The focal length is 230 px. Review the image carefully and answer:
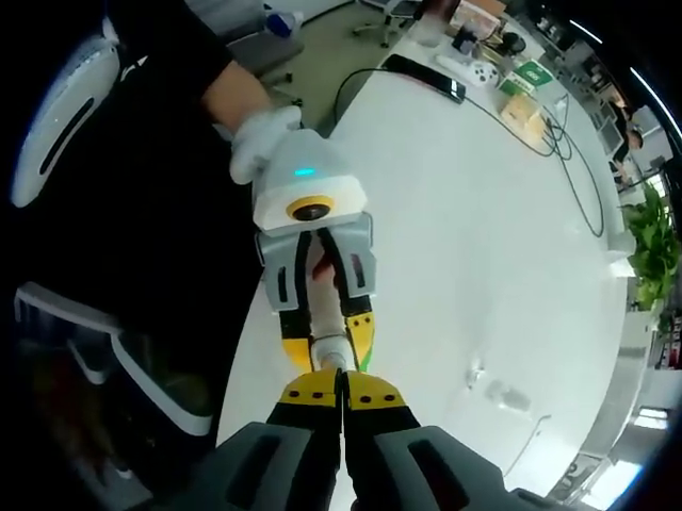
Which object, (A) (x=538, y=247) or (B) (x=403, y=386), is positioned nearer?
(B) (x=403, y=386)

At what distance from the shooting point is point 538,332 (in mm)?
276

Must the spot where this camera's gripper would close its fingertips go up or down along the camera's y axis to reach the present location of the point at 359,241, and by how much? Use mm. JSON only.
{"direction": "up", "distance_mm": 72}

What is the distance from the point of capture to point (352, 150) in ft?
0.882

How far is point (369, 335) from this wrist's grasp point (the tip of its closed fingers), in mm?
38

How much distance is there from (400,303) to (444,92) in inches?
15.06

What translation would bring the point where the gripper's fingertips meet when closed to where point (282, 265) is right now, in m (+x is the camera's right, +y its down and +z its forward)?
(-0.063, -0.053, 0.038)

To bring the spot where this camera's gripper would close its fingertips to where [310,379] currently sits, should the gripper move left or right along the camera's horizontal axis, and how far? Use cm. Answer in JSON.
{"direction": "left", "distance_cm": 3.0}

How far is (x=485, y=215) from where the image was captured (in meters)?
0.284

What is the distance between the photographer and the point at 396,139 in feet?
0.919

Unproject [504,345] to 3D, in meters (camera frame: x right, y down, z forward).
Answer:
(0.227, 0.122, 0.264)

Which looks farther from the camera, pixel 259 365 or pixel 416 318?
pixel 416 318

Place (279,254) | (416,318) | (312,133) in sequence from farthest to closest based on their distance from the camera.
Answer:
1. (416,318)
2. (279,254)
3. (312,133)

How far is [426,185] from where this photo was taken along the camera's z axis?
0.276 m

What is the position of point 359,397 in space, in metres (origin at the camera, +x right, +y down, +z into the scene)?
(0.003, 0.053, 0.078)

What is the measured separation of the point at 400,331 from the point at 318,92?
155.2 cm

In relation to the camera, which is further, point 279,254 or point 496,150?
point 496,150

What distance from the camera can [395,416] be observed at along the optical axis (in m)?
0.064

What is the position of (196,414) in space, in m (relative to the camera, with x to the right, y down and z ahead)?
(-0.247, 0.242, 0.235)

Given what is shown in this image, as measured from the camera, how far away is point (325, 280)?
237 mm

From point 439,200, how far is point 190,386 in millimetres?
449

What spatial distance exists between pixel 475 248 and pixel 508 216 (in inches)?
3.89

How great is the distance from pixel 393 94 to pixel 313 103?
1.166 meters

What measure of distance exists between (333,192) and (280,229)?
0.055m

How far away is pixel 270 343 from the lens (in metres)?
0.227

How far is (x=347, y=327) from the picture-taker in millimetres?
169

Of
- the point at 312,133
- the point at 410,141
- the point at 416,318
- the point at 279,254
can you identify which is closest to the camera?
the point at 312,133
